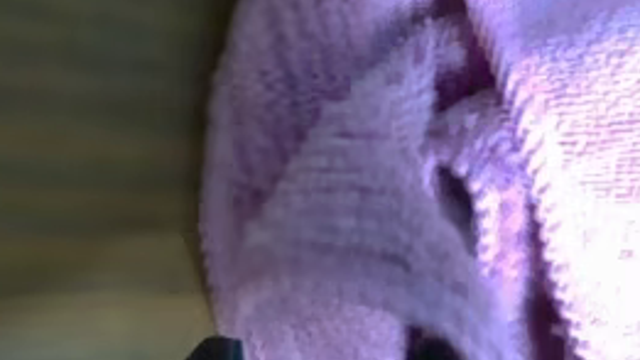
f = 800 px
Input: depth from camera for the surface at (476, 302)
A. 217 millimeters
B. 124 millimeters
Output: B. 124 millimeters
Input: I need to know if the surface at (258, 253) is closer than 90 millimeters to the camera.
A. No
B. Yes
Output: A. No
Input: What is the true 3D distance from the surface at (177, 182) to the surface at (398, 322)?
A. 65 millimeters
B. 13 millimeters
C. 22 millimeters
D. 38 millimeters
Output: D. 38 millimeters
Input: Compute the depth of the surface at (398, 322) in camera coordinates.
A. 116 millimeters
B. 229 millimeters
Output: A. 116 millimeters
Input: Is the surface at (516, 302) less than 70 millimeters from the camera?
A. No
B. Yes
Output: A. No
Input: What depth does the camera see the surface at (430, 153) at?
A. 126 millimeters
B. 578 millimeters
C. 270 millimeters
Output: A. 126 millimeters
